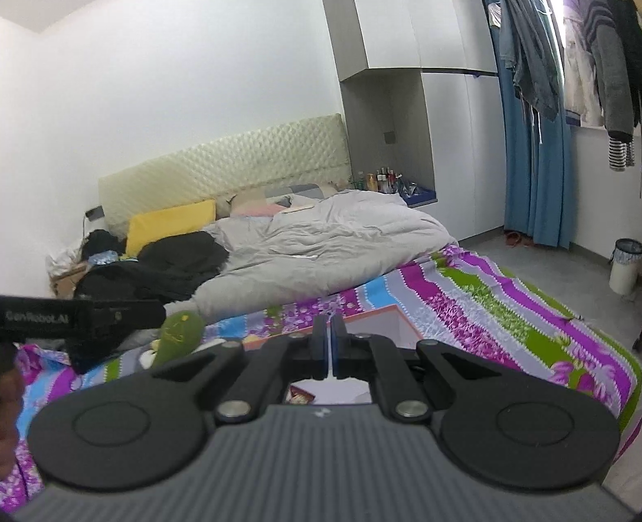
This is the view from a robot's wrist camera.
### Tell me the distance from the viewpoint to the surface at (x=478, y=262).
Looks like 0.837 meters.

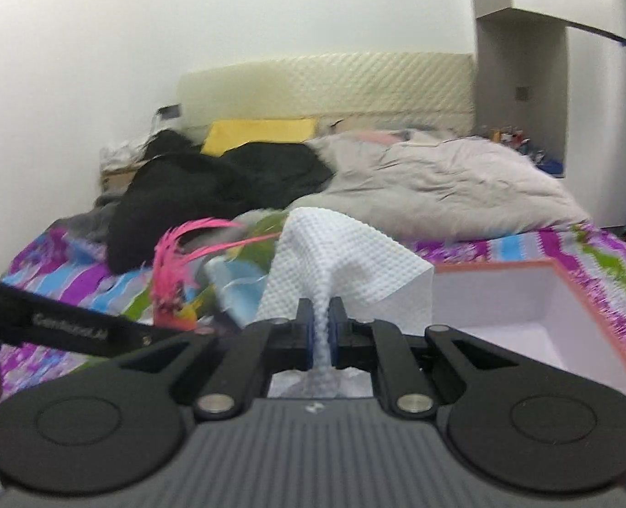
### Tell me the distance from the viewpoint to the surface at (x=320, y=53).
Looks like 1.743 meters.

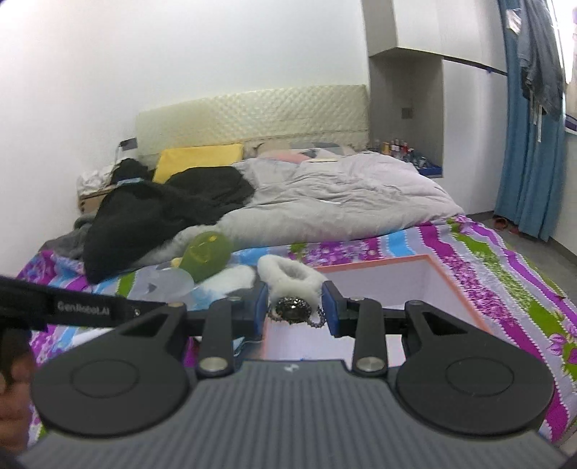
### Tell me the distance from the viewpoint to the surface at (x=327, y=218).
Looks like 0.747 meters.

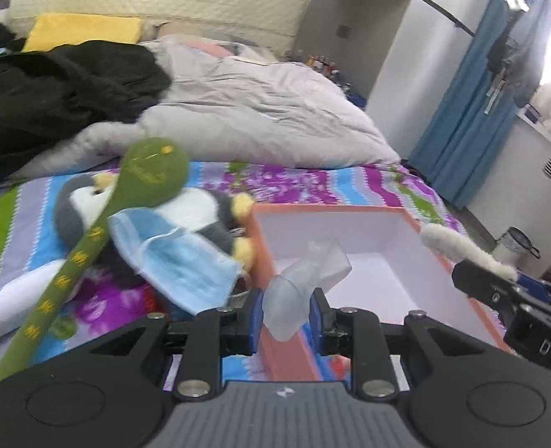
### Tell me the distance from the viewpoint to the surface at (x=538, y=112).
Looks like 1.077 meters.

